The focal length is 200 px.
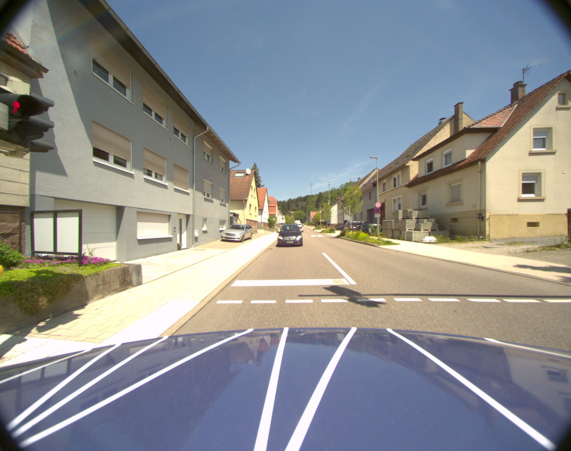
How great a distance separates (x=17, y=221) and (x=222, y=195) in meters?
13.6

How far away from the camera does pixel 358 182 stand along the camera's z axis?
51.7 metres

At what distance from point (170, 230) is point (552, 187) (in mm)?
21950

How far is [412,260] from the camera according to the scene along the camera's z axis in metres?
8.90

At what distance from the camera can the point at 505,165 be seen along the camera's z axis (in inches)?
477

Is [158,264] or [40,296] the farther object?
[158,264]

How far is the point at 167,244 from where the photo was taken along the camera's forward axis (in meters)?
10.1

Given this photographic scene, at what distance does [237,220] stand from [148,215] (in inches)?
671

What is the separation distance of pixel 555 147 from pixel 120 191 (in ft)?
74.5

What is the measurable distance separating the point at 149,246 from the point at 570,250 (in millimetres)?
17796

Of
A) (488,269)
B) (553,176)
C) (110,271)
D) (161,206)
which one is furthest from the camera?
(553,176)

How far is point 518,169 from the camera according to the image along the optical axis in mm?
12014

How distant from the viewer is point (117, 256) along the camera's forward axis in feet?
24.7

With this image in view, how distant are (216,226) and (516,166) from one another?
2023cm

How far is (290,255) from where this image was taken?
34.9ft

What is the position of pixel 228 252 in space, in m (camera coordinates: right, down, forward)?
(-3.41, 1.45, 11.75)

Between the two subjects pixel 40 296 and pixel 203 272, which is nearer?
pixel 40 296

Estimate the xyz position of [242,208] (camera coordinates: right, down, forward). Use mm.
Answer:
(-5757, -2567, 26288)

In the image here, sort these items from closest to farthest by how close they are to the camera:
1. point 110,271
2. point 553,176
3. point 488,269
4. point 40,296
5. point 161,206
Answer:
point 40,296 < point 110,271 < point 488,269 < point 161,206 < point 553,176

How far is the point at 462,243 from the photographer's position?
12.8 meters

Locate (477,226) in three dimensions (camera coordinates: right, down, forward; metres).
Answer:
(12.24, -0.11, 12.85)

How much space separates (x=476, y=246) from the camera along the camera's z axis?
38.1 ft

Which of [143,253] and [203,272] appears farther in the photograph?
[143,253]
